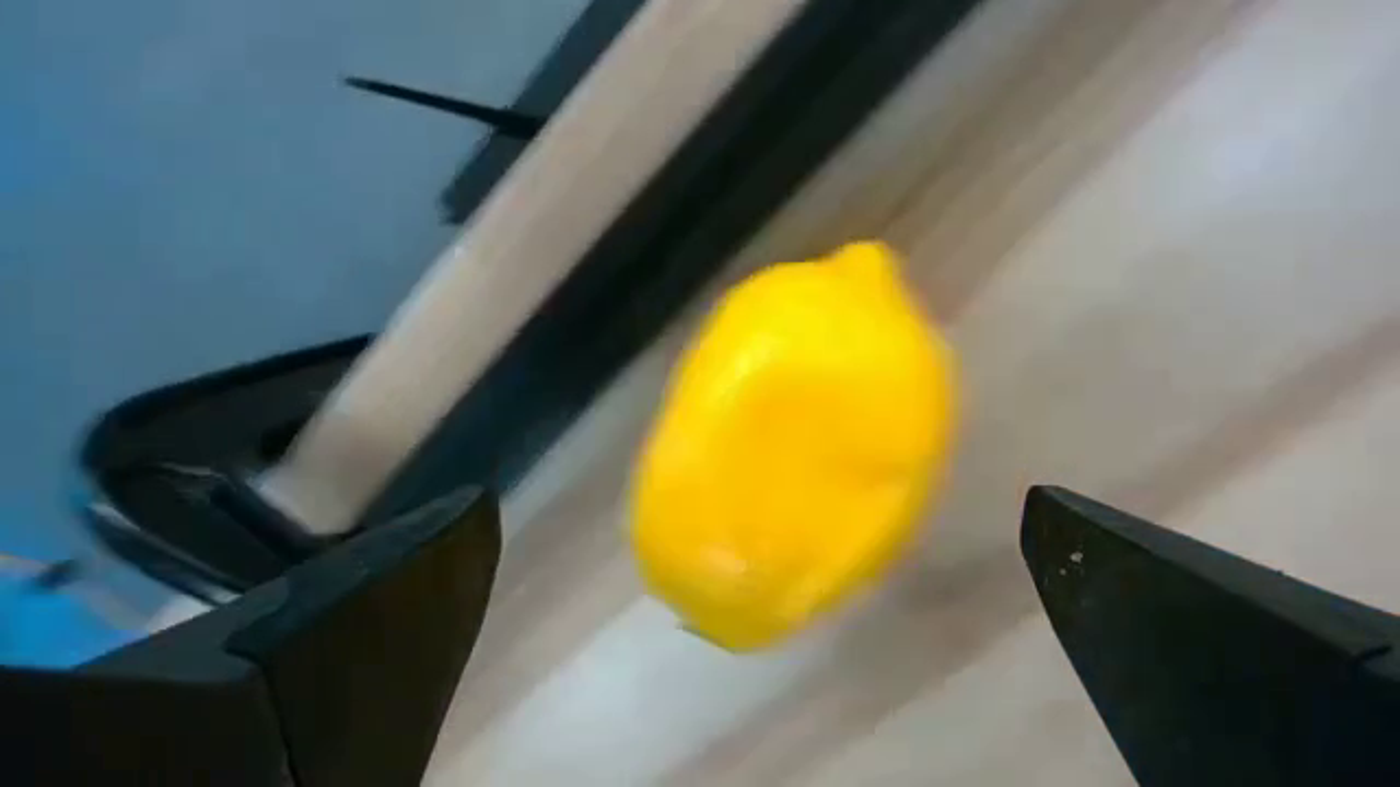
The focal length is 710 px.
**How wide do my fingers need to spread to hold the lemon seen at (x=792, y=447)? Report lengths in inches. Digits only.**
1.7

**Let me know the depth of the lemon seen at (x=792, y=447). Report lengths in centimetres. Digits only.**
10.4

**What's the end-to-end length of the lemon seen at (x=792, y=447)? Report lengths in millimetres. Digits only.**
73

